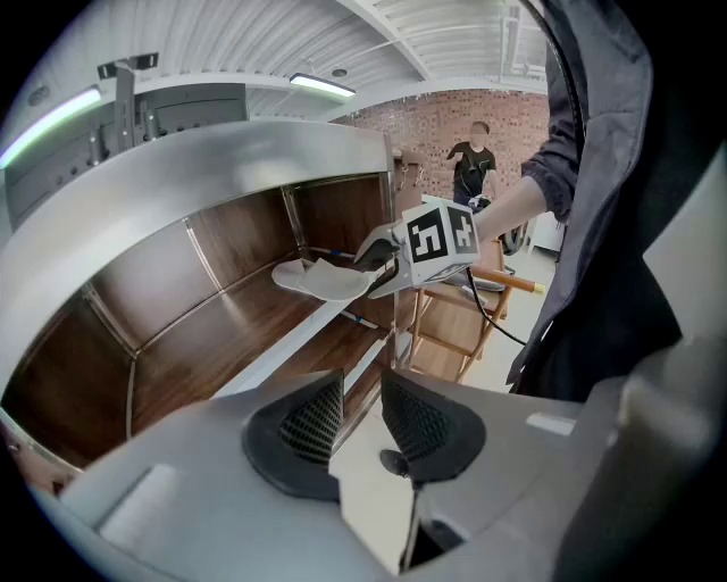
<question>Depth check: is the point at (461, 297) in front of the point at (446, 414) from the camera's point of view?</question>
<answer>nope</answer>
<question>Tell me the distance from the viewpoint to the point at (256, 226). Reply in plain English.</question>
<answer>I'd estimate 52.1 centimeters.</answer>
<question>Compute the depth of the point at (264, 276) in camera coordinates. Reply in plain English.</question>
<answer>The camera is 52.0 centimeters from the point at (264, 276).</answer>
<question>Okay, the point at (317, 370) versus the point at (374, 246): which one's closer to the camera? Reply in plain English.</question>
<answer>the point at (374, 246)</answer>
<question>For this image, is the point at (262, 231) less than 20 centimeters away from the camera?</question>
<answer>nope</answer>
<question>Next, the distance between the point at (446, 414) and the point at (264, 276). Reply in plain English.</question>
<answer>Just about 59.8 centimeters.</answer>
